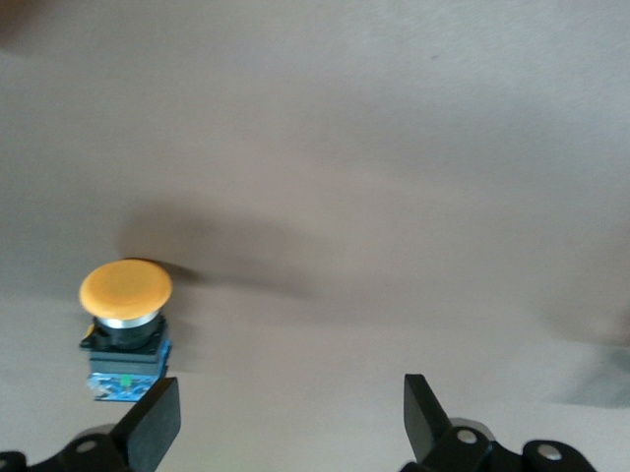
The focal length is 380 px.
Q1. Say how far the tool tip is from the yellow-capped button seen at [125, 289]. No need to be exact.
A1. 9cm

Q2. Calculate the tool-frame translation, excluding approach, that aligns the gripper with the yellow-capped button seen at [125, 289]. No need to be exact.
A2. 8cm to the left / 4cm up

